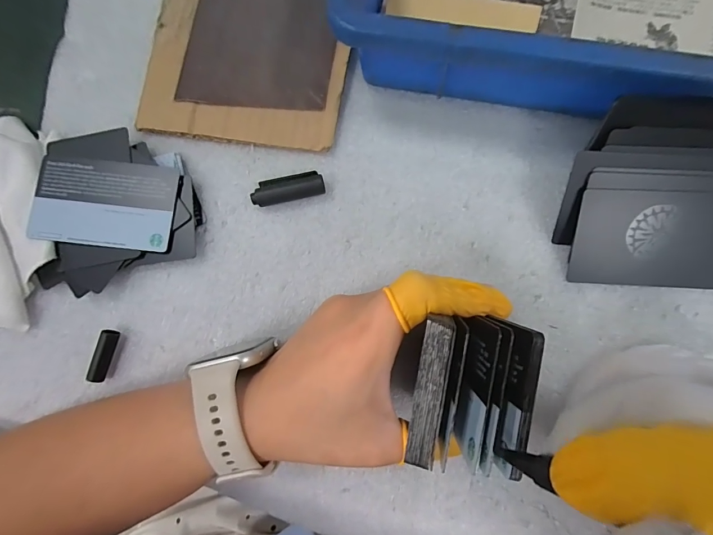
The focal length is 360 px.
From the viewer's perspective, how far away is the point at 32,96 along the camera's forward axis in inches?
9.40

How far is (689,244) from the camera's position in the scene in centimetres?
20.3

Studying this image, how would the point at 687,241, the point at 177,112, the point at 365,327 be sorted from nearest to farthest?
the point at 365,327, the point at 687,241, the point at 177,112

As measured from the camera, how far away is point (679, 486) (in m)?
0.076

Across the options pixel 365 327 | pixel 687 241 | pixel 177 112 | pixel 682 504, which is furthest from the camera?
pixel 177 112

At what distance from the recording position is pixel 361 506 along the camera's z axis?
20.5 centimetres

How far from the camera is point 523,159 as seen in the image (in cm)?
22.4

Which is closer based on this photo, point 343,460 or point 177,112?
point 343,460

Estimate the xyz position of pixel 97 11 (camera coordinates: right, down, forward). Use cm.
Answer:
(-17.6, -17.4, 24.6)

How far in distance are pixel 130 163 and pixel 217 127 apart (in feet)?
0.188

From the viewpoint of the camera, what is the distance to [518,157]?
22.5cm

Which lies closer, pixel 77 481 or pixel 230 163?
pixel 77 481

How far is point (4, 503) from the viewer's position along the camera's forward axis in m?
0.164

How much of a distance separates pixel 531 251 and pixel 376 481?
0.162 meters

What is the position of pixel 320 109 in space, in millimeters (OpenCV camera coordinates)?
(-23, -100, 228)

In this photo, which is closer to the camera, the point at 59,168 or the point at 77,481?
the point at 77,481

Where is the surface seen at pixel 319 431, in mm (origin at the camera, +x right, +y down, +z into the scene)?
(-15, 69, 152)

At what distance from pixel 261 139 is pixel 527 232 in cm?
17.6

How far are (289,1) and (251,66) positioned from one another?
0.053m

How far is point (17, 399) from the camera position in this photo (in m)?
0.222

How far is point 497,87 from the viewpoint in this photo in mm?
208

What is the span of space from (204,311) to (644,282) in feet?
0.855

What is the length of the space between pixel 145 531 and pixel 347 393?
35.4 cm
